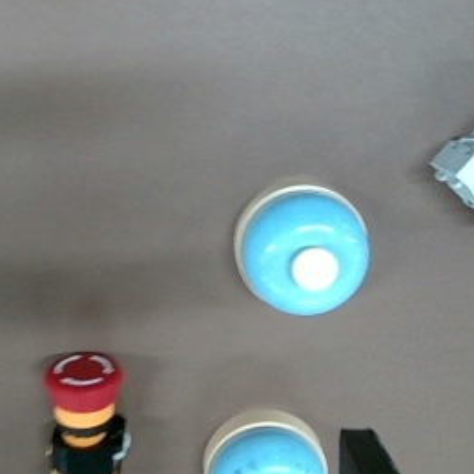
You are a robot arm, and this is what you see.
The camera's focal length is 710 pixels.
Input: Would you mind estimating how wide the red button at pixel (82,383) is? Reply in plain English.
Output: About 1.4 in.
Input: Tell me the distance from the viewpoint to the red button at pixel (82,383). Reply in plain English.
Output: 13.2 in from the camera.
